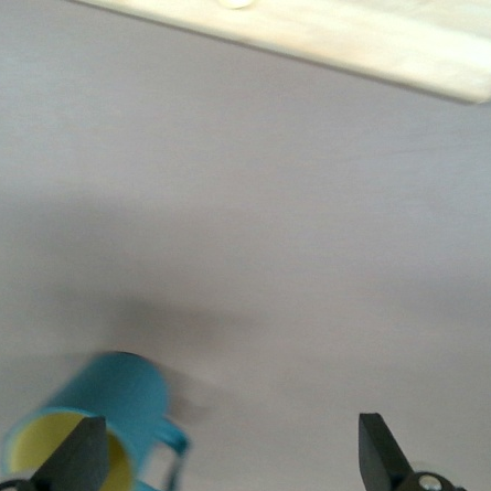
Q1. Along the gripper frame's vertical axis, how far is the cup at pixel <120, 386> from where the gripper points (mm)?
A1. 34 millimetres down

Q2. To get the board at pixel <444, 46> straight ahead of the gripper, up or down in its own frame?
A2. up

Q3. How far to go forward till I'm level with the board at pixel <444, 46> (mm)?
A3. 144 millimetres

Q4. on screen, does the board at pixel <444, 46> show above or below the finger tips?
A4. above

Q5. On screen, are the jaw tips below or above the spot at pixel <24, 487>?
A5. above

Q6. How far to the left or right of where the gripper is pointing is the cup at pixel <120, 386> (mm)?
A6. 82 millimetres left

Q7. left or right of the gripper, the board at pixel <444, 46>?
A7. right

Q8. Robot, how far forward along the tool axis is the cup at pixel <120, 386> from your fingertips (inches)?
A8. 4.6 inches

